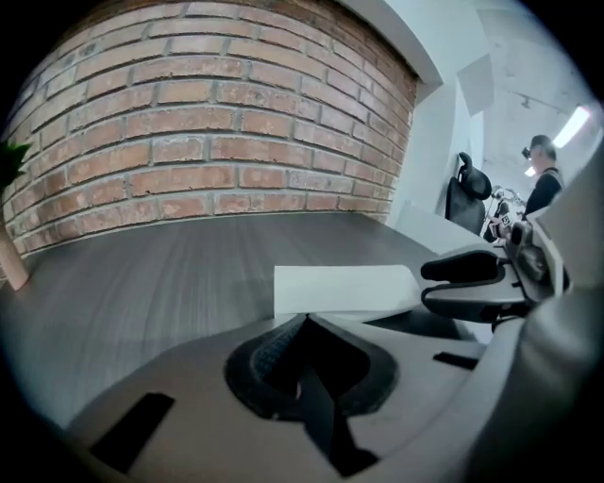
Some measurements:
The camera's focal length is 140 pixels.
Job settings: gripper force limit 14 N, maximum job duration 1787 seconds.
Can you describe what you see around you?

I see a dark grey wood-look surface in front of a red brick wall, with a white, flat-sided object lying on it near a gripper. Part of a green plant shows at the left edge. In the background on the right, a person in dark clothing stands in a bright room near a black chair and some equipment.

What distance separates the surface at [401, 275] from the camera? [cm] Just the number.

14.8

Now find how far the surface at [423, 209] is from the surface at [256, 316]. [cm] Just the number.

49.8

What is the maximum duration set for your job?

The maximum job duration is 1787 seconds.

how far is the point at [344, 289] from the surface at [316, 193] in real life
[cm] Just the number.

31.8

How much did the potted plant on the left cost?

I can't tell from the photo.

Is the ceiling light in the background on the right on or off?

It's on.

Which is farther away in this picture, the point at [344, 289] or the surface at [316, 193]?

surface at [316, 193]

